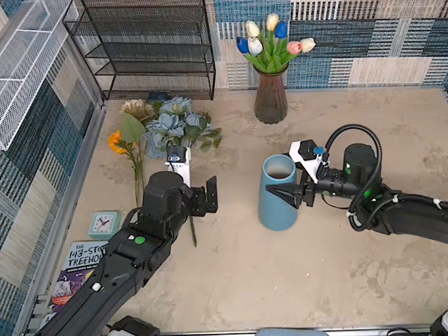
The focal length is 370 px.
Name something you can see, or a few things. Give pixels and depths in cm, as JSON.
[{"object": "dark blue tulip", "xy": [281, 29], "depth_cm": 94.9}, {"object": "cream tulip", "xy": [252, 29], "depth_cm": 97.0}, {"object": "pink tulip", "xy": [294, 48], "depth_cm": 92.4}, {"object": "red ribbed glass vase", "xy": [272, 92], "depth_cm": 106.0}]
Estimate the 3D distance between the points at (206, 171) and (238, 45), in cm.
36.7
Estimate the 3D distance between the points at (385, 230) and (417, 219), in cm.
8.9
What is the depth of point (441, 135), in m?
1.129
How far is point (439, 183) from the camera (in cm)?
102.5
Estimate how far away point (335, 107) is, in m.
1.210
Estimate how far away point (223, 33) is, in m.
1.115
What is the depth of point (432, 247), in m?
0.903
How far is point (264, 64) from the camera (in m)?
1.014
